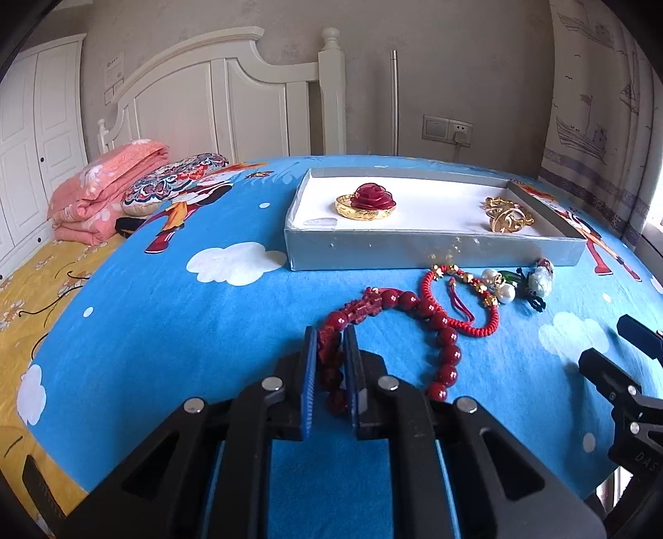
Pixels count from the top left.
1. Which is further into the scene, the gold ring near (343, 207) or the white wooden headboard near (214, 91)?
The white wooden headboard.
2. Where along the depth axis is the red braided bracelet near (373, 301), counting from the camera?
148 mm.
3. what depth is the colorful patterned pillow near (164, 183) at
548 mm.
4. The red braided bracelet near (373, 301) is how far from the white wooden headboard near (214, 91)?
1043 mm.
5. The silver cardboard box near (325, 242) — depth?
167 mm.
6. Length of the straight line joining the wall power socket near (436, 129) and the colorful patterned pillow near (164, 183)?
846 mm.
